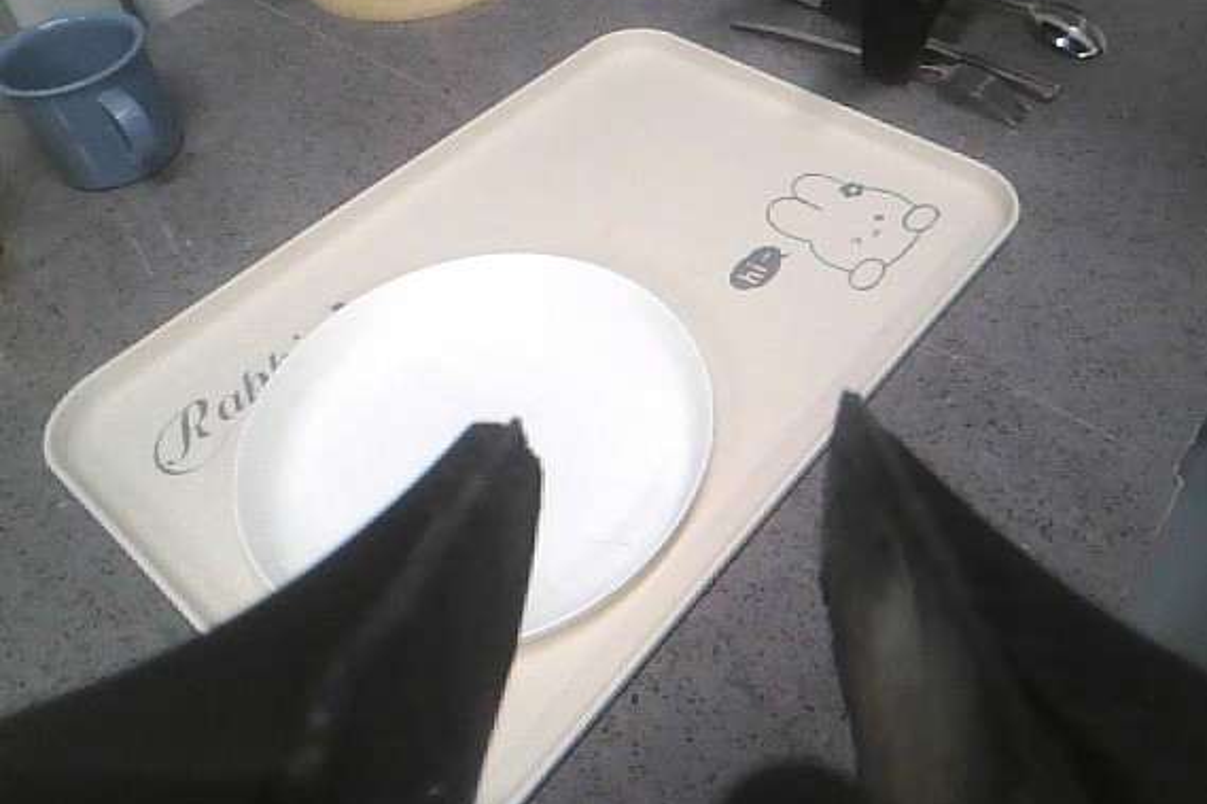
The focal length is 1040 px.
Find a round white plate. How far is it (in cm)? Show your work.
Position in the image: (548, 342)
Opposite edges: (265, 392), (700, 476)
Size in pixels = √((700 - 265)² + (476 - 392)²) = 443 px
Real size ≈ 17.8 cm
Distance = focal length · real size / size in pixels = 1040 · 17.8 / 443 = 41.8 cm
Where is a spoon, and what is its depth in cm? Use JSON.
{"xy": [1057, 20], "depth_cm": 60.4}
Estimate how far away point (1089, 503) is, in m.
0.39
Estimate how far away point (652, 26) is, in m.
0.64
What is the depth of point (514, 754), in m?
0.33
